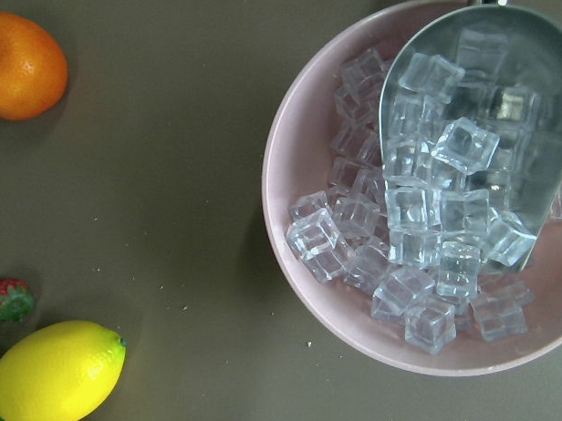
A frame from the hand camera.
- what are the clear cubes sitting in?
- a pink bowl
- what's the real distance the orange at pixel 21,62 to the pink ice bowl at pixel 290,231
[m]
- ~0.214 m.
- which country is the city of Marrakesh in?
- Marrakesh is in Morocco.
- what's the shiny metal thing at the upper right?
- It's a metal scoop.
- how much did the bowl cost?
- The photo doesn't show a price, so I can't tell.
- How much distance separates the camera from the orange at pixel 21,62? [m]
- ~0.282 m.
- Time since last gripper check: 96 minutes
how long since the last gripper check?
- 96 minutes
